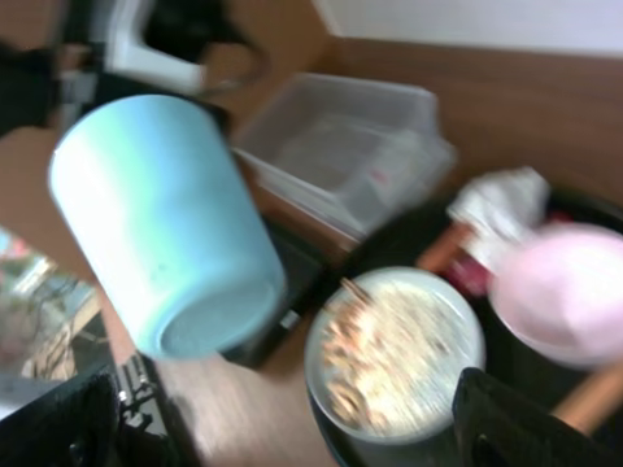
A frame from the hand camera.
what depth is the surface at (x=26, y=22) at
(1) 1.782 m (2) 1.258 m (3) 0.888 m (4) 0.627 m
4

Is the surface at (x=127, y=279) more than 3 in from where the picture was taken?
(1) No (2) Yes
2

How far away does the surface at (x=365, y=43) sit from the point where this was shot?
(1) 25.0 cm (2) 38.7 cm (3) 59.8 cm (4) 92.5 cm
4

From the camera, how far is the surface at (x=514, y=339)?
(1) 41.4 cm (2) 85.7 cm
1

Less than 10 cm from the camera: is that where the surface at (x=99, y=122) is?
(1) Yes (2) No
2

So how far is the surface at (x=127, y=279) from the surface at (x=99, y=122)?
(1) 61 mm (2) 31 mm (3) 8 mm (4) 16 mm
1

